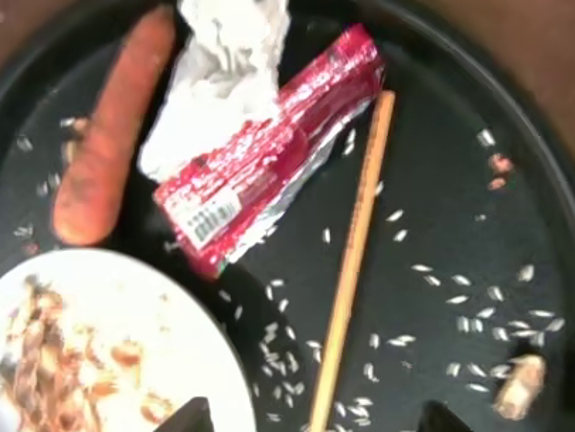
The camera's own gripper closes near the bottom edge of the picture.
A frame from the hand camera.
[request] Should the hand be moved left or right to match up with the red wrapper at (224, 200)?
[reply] Left, no doubt.
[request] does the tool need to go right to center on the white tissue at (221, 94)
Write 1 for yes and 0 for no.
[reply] 0
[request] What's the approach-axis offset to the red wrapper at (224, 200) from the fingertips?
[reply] The red wrapper at (224, 200): 14.7 cm.
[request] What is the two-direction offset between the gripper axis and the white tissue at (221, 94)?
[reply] It's 3.9 cm to the left and 5.1 cm up.
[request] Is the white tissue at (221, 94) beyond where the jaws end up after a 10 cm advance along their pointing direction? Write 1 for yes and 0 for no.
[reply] 1
